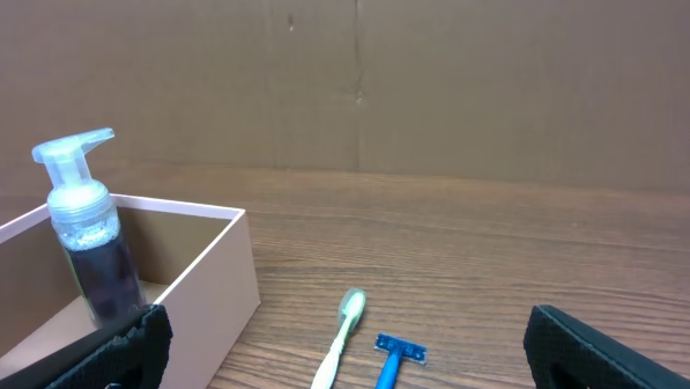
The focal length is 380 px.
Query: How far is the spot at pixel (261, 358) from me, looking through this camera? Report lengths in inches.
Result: 12.1 inches
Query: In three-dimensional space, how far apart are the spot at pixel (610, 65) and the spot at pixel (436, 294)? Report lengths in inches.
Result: 16.0 inches
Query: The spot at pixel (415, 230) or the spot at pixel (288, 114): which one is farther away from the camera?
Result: the spot at pixel (288, 114)
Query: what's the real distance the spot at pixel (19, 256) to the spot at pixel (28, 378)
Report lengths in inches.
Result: 13.3 inches
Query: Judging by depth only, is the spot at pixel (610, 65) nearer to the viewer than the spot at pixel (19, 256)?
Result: no
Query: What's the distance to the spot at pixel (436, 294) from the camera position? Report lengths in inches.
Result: 14.6 inches
